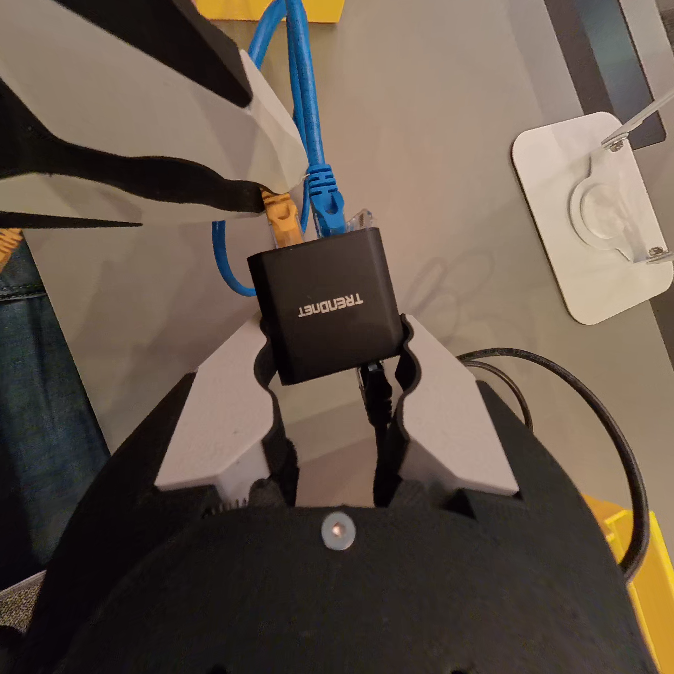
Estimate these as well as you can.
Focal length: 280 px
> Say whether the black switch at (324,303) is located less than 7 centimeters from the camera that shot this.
Nope
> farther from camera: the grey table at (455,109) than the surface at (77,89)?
Yep
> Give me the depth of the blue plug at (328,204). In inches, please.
4.3 inches
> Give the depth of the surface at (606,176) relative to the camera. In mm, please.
325 millimeters
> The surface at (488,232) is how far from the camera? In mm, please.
299 millimeters
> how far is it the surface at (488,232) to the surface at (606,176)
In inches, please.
6.7 inches
